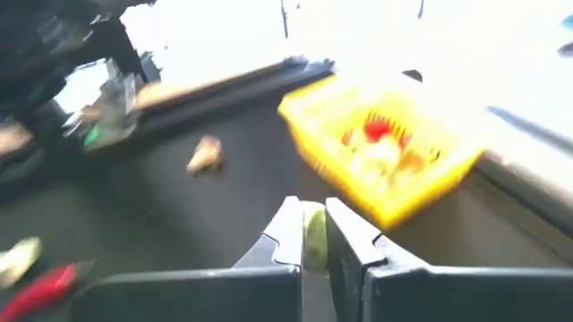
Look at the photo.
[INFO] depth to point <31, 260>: 9.9 inches
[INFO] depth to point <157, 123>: 14.4 inches
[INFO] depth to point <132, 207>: 11.3 inches
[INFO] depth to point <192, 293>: 1.3 inches
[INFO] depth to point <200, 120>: 14.9 inches
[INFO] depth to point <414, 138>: 10.8 inches
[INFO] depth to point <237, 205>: 10.6 inches
